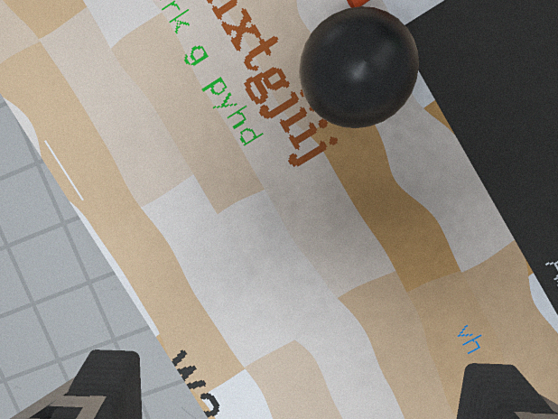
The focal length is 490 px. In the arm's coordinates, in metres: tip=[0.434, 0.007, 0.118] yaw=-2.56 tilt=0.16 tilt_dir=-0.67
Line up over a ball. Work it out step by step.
Ball: pixel (358, 67)
Going straight down, the gripper lands at: (291, 281)
Error right in the image ≈ 0.015 m
Error up in the image ≈ 0.074 m
Image right, in the arm's axes = (cos(yaw), sin(yaw)) = (cos(-2.56), sin(-2.56)) = (-0.836, -0.549)
Image up, in the arm's axes = (-sin(yaw), cos(yaw)) = (0.549, -0.836)
Move = error right * image right + error up * image up = 0.015 * (-0.836, -0.549) + 0.074 * (0.549, -0.836) = (0.028, -0.070) m
New position = tip + move = (0.434, 0.007) + (0.028, -0.070) = (0.462, -0.063) m
Distance to move = sqrt(0.028^2 + (-0.070)^2) = 0.075 m
Lined up before moving (within 0.02 m)? 0.075 >= 0.02, so no
